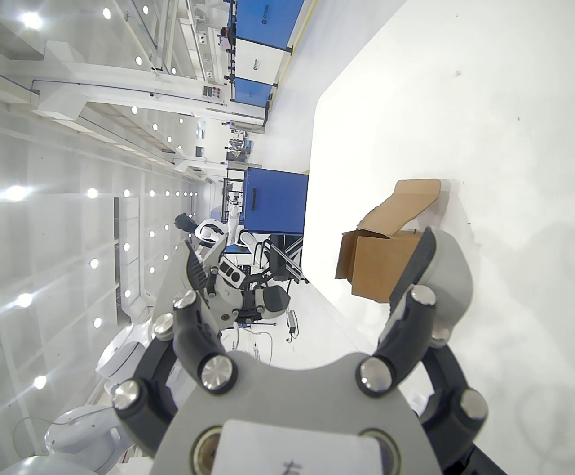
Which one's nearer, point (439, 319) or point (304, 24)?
point (439, 319)

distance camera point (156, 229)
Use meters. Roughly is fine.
6.2 m

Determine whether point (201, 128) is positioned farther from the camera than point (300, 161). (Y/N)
Y

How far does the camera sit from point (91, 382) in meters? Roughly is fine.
4.1 m

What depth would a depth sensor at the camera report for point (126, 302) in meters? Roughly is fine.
5.3 m

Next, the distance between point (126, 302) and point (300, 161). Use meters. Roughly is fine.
5.7 m

